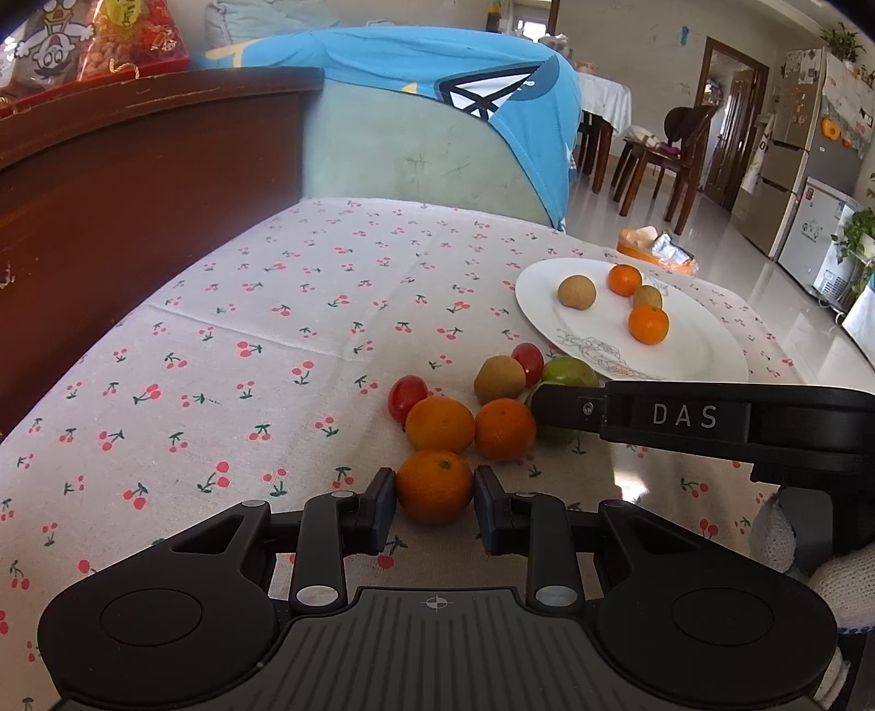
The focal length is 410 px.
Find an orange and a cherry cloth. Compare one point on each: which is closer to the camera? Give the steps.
Orange: at (435, 485), depth ≈ 13.8 cm
Cherry cloth: at (274, 307), depth ≈ 26.0 cm
Depths: 13.8 < 26.0
Answer: orange
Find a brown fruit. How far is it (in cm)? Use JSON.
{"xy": [499, 379], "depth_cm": 20.9}
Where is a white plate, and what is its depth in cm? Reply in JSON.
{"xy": [706, 350], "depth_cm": 28.5}
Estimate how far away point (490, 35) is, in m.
0.32
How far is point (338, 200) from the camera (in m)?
0.45
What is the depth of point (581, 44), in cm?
306.3
